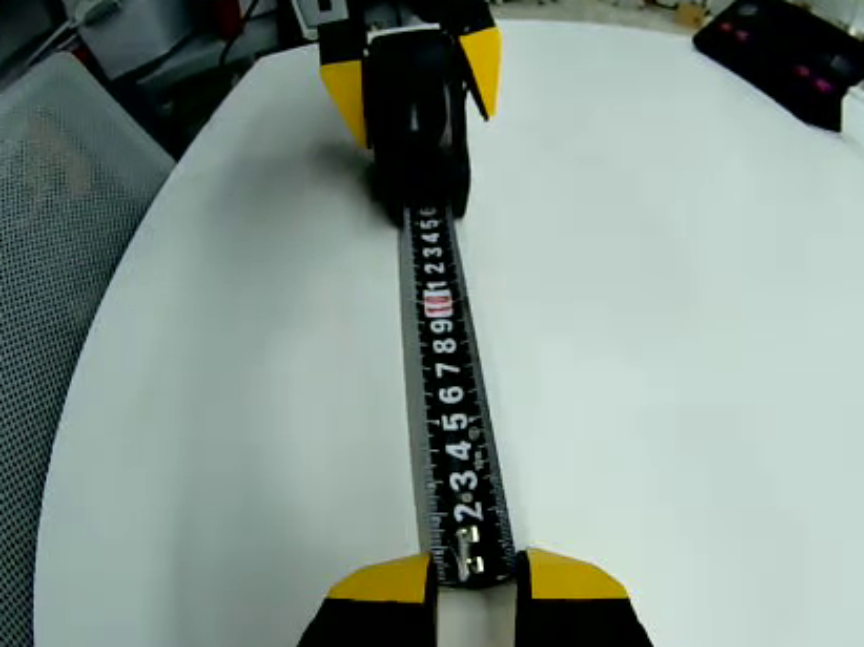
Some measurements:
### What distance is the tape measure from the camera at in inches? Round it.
About 5 in

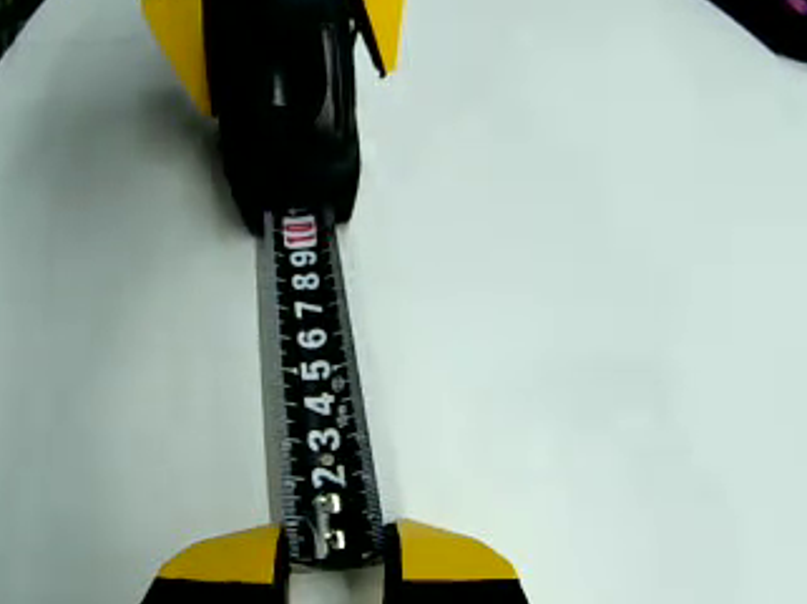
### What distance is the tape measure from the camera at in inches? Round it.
About 5 in

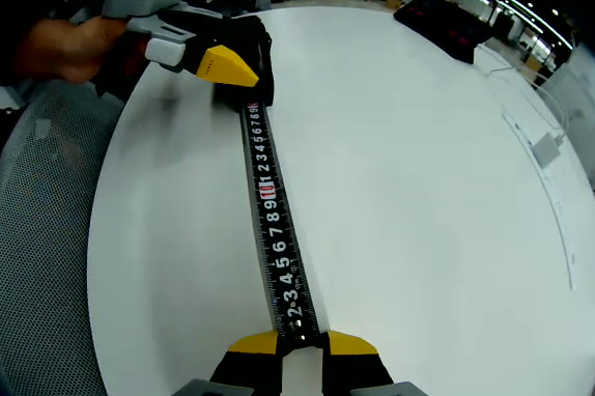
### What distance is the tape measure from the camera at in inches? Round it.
About 5 in

